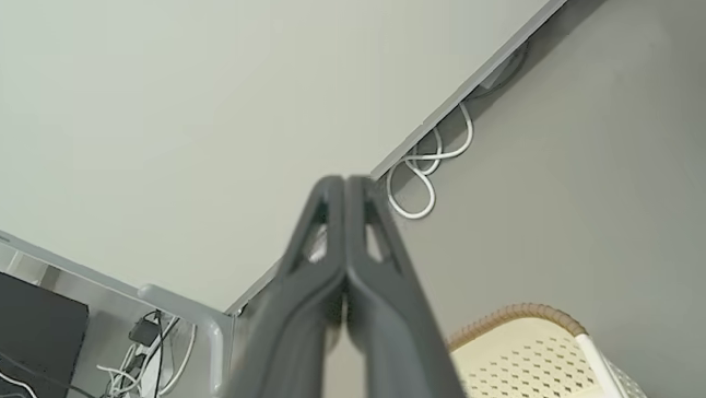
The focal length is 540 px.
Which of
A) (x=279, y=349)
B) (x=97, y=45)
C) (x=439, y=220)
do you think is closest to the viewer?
(x=279, y=349)

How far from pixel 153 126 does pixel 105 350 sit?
4.390ft

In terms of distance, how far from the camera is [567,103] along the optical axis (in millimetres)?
739

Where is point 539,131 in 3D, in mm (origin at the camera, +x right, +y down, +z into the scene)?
(264, -97, 755)

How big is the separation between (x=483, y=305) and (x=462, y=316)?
0.111 feet

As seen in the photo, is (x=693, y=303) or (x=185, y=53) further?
(x=185, y=53)

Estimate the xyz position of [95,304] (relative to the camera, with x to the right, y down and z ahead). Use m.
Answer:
(-1.059, 0.431, 2.201)

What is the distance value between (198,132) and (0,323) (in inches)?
60.41

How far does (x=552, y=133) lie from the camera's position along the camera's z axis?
2.419 ft

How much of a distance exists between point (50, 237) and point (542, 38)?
87.9 cm

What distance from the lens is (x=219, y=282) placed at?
102.0cm

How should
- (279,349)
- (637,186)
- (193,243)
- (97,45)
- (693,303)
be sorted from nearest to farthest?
(279,349)
(693,303)
(637,186)
(97,45)
(193,243)

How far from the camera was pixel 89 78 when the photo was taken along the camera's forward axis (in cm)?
72.3

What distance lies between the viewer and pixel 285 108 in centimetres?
79.3

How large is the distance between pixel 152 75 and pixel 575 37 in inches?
24.33

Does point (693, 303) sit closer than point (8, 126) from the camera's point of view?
Yes

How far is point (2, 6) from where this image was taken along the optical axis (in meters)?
0.645

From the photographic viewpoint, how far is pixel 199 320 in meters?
1.055

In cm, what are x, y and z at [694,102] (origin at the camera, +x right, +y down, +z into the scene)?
(38.6, -11.0, 59.3)

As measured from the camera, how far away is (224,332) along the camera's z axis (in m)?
1.061

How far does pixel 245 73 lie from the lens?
0.748m

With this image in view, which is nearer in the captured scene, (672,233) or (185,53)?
(672,233)

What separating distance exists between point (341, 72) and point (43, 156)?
469 mm
